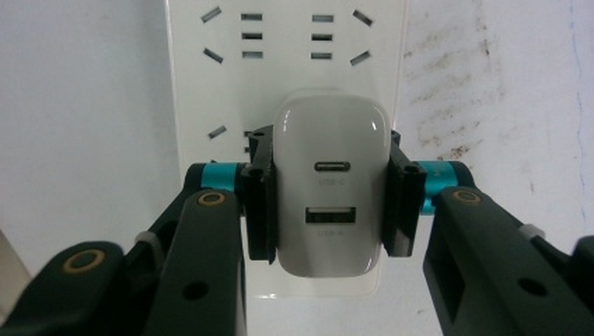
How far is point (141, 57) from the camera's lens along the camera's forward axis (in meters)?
0.14

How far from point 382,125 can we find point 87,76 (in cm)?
13.8

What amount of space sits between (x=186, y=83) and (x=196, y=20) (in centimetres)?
2.2

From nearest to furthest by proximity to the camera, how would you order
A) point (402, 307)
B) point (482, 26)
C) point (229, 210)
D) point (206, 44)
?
point (229, 210)
point (206, 44)
point (482, 26)
point (402, 307)

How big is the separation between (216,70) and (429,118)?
0.10m

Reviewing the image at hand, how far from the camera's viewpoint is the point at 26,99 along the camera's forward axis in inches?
5.65

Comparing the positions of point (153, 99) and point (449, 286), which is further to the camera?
point (153, 99)

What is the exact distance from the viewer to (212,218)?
64 millimetres

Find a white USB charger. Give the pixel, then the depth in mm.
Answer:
(329,189), 85 mm

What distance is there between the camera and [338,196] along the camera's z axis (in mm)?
85

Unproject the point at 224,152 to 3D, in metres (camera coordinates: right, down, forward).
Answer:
(-0.028, -0.006, 0.121)

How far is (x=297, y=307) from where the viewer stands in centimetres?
17.7

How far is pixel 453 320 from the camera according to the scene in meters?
0.07

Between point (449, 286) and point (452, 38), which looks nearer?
point (449, 286)

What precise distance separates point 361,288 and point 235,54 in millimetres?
113

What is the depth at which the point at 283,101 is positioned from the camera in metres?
0.12

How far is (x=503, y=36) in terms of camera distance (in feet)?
0.45

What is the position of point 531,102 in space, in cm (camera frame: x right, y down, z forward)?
(11.3, -3.1, 14.6)
